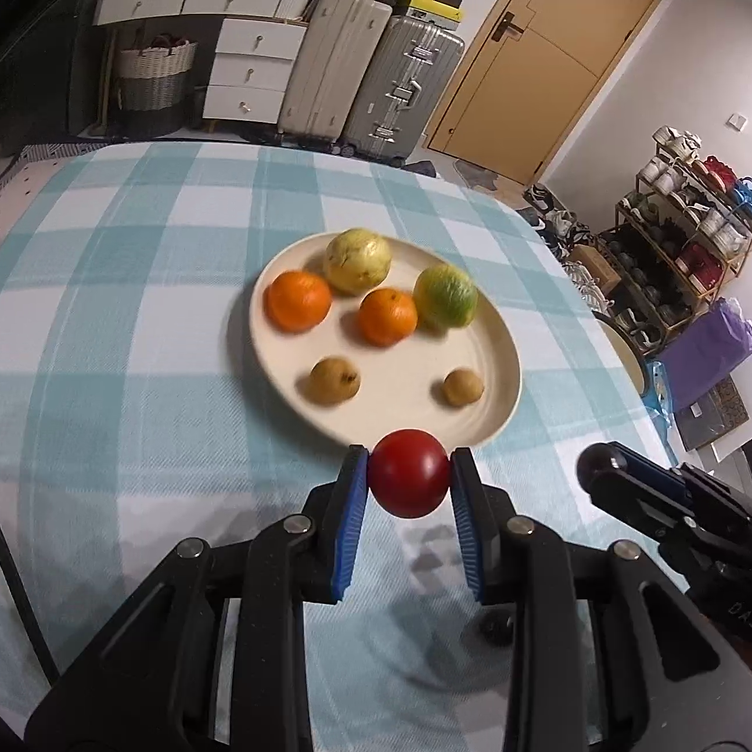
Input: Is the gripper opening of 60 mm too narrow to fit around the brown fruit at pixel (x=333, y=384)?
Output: No
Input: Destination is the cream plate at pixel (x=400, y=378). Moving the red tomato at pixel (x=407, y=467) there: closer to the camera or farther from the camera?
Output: Farther
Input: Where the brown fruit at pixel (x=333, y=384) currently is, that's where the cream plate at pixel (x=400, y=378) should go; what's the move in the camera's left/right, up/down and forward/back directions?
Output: Left 36 mm; down 1 mm; back 51 mm
